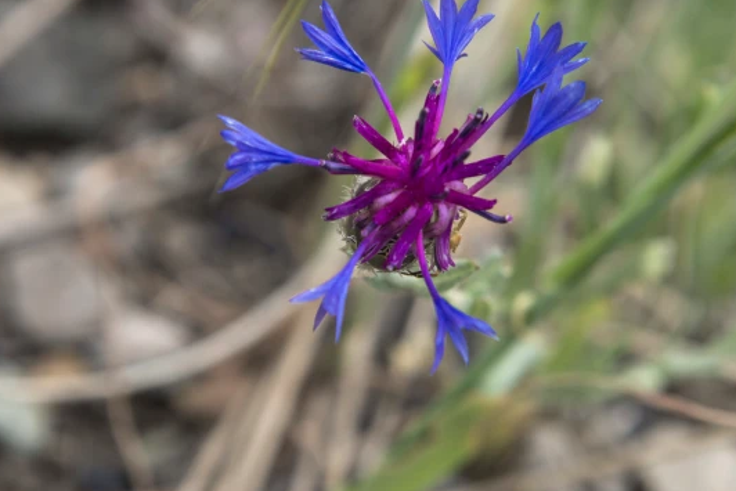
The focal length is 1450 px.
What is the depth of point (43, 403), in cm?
24.3
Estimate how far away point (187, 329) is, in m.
0.261
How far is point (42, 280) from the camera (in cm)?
25.9
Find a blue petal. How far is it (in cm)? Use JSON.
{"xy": [253, 155], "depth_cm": 14.1}
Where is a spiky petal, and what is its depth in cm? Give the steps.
Location: (448, 317)
Endpoints: (417, 238), (468, 363)
Apparent span = √((468 - 417)² + (363 - 238)²) = 135 px
Real span ≈ 1.3 cm
Depth = focal length × real span / apparent span = 1450 × 1.3 / 135 = 14.0 cm
